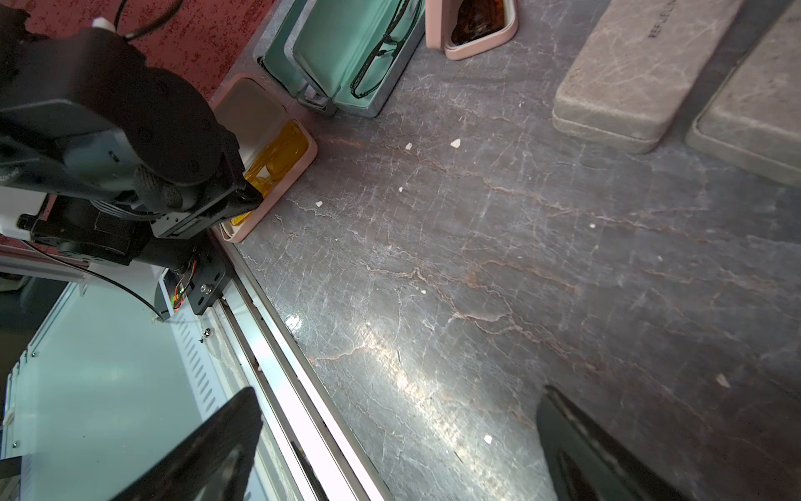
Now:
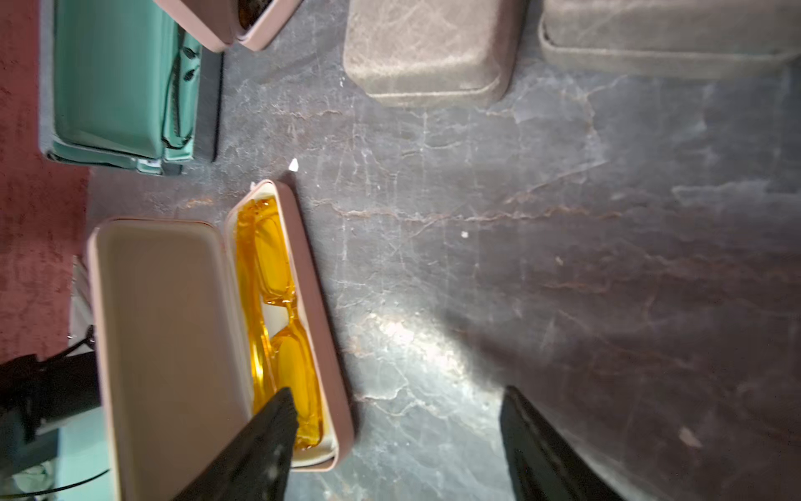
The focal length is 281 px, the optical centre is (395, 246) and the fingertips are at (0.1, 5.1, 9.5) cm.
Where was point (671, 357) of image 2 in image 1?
[722, 330]
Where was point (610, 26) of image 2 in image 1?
[745, 132]
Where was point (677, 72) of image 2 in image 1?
[768, 173]
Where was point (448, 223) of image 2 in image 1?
[581, 215]
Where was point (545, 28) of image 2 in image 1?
[698, 122]
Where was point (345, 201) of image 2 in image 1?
[496, 179]
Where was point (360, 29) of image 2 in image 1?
[579, 77]
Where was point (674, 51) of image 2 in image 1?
[774, 159]
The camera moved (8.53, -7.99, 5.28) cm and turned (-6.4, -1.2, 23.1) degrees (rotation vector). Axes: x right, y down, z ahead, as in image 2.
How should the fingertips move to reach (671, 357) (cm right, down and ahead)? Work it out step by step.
Match in image 1: (722, 330)
Lens distortion: small
Without the rotation = (722, 330) rotated by (6.4, 1.2, -23.1) degrees = (737, 161)
Parallax in y = 161 - 357 = -196 px
Pixels from centre = 161 - 246 = -85 px
Depth = (focal length * move down - pixels from centre * move ahead) / parallax = (281 * (-7.99) - (-85) * 5.28) / (-196) = (-2245.19 - (-448.8)) / (-196) = -1796.39 / (-196) = 9.2 cm
Right of the camera: about 9.0 cm
Down from the camera: about 3.4 cm
From the fingertips = (right, down, depth) - fingertips = (9.0, 3.4, 9.2) - (0.1, 5.1, 9.5) = (8.9, -1.7, -0.3) cm
Between the fingers? no
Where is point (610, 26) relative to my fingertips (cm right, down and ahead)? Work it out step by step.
Match in image 1: (745, 132)
Lens distortion: small, but non-square pixels can throw off triangulation
Estimated depth: about 7.8 cm
Right of the camera: about 6.0 cm
Down from the camera: about -5.7 cm
From the fingertips = (right, down, depth) - fingertips = (6.0, -5.7, 7.8) - (0.1, 5.1, 9.5) = (5.9, -10.8, -1.7) cm
Between the fingers? no
